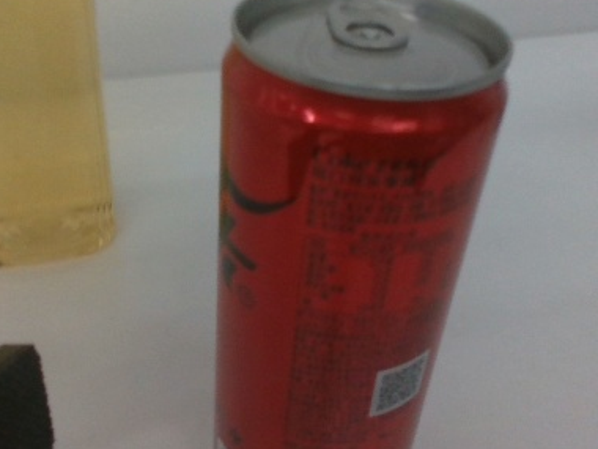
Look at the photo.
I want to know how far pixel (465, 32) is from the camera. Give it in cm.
15.6 cm.
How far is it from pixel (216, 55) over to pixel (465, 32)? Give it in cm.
37.0 cm.
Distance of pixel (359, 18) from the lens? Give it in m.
0.143 m.
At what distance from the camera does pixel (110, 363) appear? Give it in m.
0.258 m.
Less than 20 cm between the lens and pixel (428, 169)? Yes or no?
Yes.
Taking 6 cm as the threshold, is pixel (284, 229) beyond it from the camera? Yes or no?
Yes.
